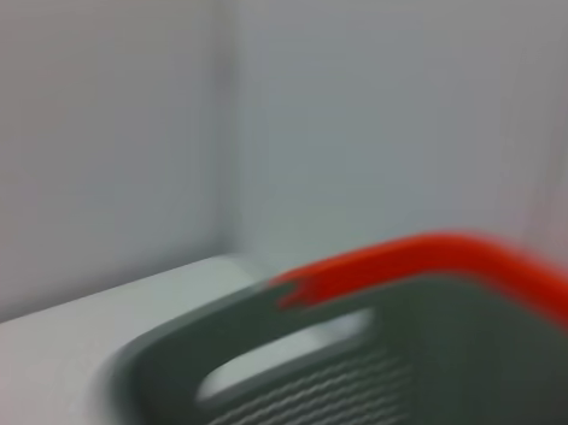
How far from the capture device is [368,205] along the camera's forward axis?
1.870 feet

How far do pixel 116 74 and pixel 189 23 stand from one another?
0.286 ft

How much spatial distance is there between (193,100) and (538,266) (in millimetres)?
433

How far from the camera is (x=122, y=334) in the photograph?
702 mm

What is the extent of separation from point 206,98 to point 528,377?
446 mm

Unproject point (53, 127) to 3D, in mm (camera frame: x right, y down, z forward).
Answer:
(-219, -81, 699)

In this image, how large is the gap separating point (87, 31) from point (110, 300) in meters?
0.266

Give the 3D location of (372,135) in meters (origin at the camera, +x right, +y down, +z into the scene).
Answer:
(0.066, -0.057, 0.549)

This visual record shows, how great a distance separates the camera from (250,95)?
2.223 ft

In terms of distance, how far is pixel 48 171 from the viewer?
0.716m

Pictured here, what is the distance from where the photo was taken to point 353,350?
0.471 meters

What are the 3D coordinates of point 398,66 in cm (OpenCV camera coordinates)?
(7.9, -10.0, 50.9)

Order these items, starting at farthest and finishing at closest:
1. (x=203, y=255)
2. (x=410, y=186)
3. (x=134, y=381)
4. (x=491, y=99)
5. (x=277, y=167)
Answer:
(x=203, y=255)
(x=277, y=167)
(x=410, y=186)
(x=491, y=99)
(x=134, y=381)

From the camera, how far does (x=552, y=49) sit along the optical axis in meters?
0.405

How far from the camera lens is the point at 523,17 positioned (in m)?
0.416

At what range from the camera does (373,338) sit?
472 millimetres

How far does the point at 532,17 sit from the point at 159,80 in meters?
0.413

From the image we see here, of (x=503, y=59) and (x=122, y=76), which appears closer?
(x=503, y=59)

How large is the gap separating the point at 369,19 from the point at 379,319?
0.695 ft

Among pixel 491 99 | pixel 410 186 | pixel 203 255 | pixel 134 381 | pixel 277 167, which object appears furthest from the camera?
pixel 203 255

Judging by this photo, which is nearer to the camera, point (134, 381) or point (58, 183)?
point (134, 381)

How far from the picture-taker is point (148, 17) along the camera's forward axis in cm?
69.9

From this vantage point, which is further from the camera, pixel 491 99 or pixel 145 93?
pixel 145 93
